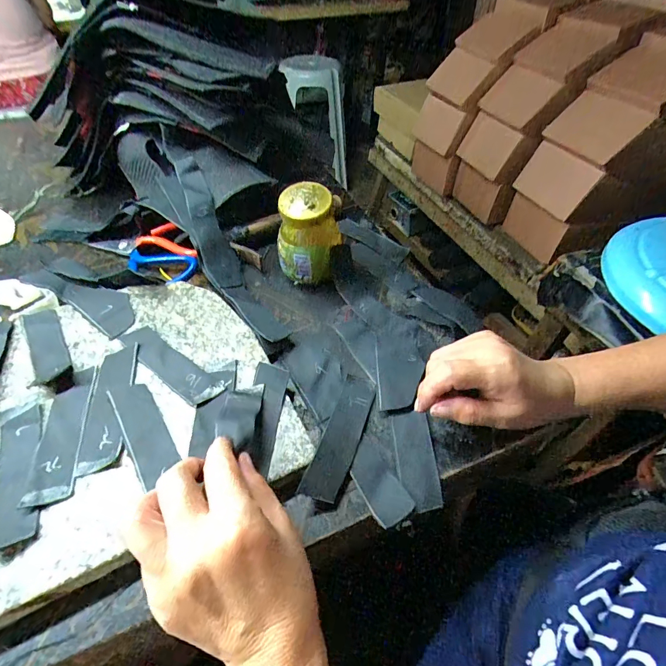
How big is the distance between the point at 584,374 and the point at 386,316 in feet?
0.61

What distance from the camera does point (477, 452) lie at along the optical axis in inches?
12.45

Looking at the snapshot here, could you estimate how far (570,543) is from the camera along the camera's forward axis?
0.33 meters

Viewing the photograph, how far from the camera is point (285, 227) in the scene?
413mm

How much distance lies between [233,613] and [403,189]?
132.9 cm

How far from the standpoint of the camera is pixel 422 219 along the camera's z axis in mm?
1300

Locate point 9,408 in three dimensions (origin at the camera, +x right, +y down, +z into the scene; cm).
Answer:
(-26.4, 6.2, 31.9)

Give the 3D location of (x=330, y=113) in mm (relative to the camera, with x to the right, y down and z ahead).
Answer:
(-10, -1056, 1878)

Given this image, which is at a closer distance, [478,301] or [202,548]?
[202,548]

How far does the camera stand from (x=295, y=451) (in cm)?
29.9

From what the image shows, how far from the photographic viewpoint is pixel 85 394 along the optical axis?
337mm

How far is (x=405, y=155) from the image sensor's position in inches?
51.67

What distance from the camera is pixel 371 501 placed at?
0.29 metres

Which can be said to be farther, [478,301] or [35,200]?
[478,301]

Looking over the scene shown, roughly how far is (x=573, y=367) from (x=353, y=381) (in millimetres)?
184

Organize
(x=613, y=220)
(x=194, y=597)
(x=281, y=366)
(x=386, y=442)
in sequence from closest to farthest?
(x=194, y=597), (x=386, y=442), (x=281, y=366), (x=613, y=220)

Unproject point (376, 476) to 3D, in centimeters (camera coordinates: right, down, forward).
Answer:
(3.3, 11.1, 30.3)

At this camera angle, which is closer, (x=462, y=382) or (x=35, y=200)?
(x=462, y=382)

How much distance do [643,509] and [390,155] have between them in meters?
1.25

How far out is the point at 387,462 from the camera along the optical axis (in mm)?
310

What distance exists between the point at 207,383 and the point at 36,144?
760 millimetres

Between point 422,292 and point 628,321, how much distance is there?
13.59 inches

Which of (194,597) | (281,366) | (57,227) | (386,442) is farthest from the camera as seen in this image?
(57,227)
